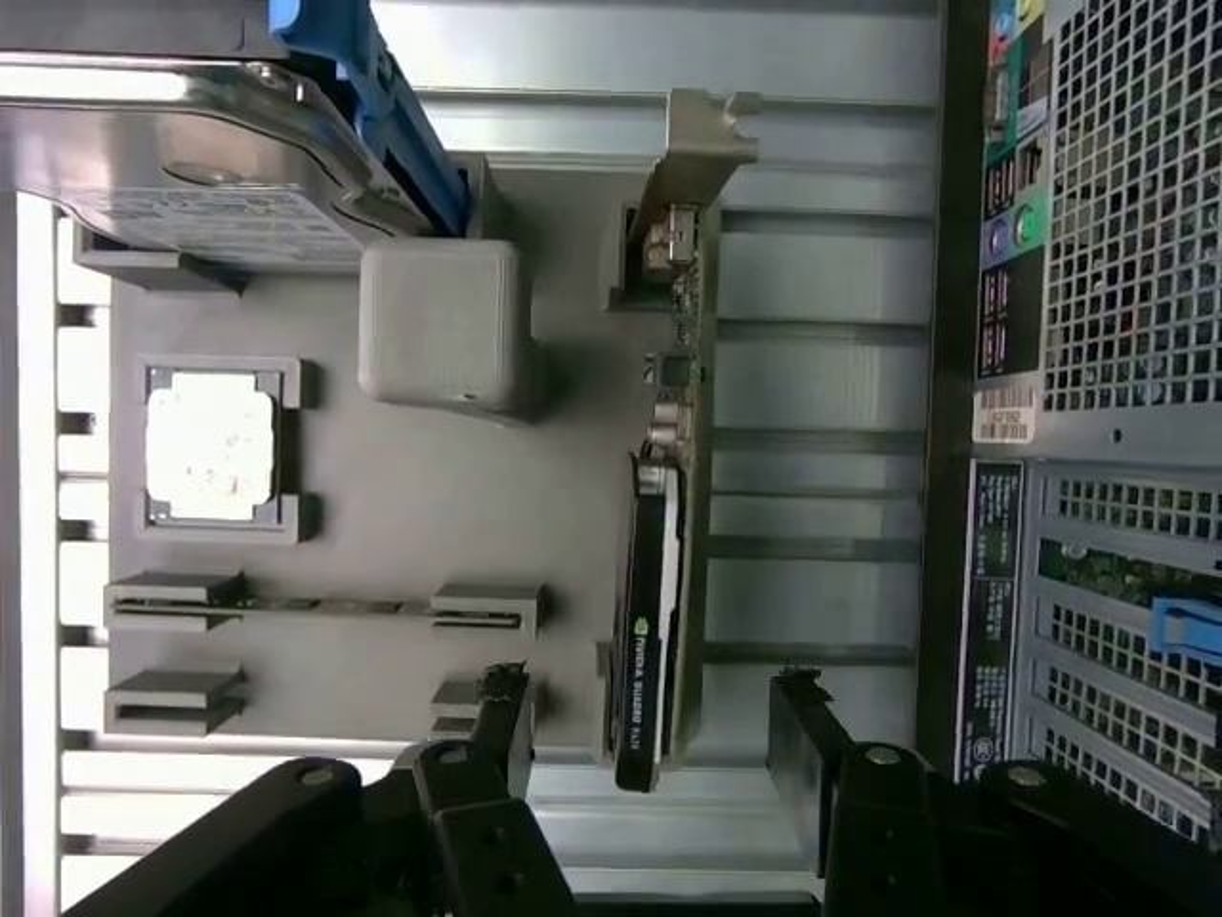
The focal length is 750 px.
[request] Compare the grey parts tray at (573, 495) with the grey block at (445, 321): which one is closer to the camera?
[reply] the grey block
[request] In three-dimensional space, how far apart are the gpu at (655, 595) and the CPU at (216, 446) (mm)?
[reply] approx. 163 millimetres
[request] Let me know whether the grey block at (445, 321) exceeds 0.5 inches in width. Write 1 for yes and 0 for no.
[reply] 1
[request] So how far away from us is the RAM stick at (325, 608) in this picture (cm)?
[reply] approx. 25.6 centimetres
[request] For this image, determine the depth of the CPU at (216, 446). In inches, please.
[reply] approx. 10.1 inches
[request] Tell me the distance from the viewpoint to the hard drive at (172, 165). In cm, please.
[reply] approx. 15.7 centimetres
